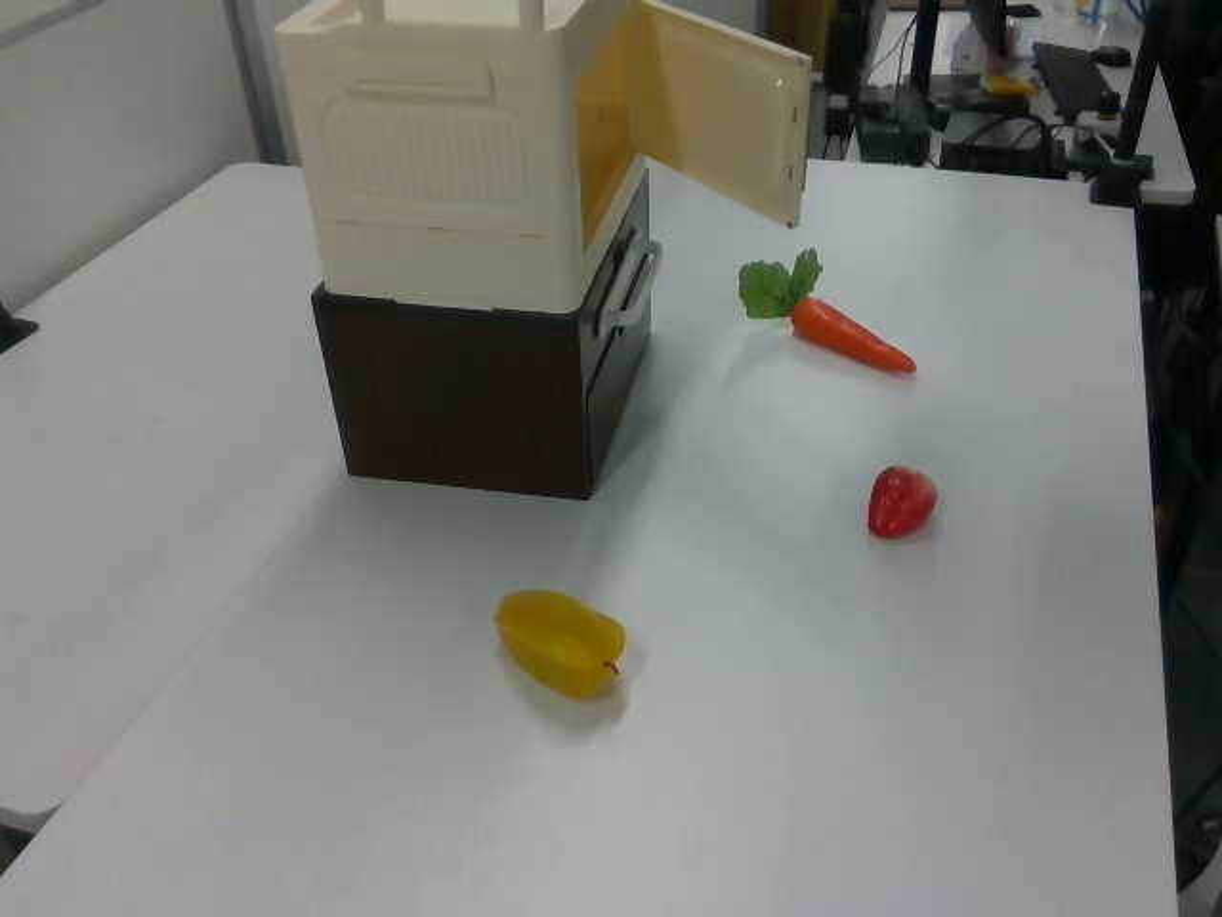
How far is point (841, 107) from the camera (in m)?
1.033
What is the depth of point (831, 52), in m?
0.998
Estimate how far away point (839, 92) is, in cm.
102.1
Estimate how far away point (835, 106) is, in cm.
103.5
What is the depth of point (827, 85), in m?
1.009
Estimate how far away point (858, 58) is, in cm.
102.5
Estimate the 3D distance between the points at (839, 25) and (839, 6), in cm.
3.3
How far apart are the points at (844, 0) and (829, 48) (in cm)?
4.8
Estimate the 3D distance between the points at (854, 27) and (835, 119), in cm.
8.3
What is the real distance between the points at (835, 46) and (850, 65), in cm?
2.1
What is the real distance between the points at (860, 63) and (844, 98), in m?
0.032
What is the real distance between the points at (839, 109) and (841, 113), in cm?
0.4
